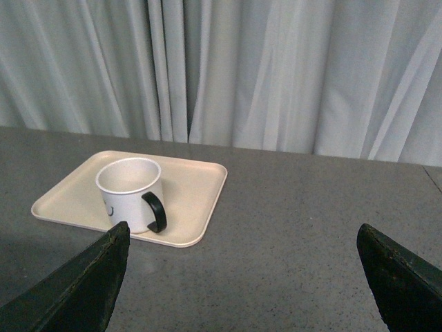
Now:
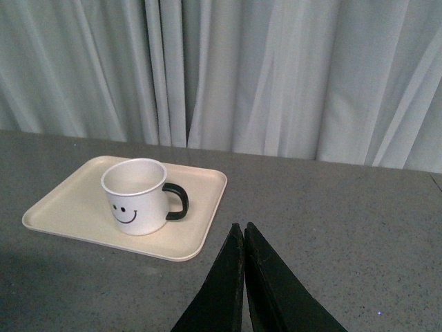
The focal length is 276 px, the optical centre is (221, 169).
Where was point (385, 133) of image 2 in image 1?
[379, 127]
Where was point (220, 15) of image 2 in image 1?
[220, 14]
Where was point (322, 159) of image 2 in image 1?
[319, 153]
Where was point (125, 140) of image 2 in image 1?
[128, 135]
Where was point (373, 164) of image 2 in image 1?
[368, 157]
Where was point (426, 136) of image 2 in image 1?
[419, 130]
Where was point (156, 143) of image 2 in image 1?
[158, 139]
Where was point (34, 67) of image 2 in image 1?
[40, 65]
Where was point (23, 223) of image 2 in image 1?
[32, 213]
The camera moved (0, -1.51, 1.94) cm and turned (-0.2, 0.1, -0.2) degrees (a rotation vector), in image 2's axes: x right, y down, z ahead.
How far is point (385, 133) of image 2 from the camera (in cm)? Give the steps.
Match in image 1: (379, 127)
Lens distortion: small
Corrected for the turn = (379, 127) rotated by (0.2, -0.1, 0.2) degrees = (379, 127)
Disparity in x = 379 - 385 = -6 px, too small to triangulate
Depth: about 53.6 cm
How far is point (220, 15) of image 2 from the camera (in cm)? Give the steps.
Match in image 1: (220, 14)
Lens distortion: small
Corrected for the turn = (220, 14) rotated by (0.2, -0.1, 0.2) degrees = (220, 13)
Disparity in y = 13 - 15 = -2 px, too small to triangulate
Depth: about 50.0 cm
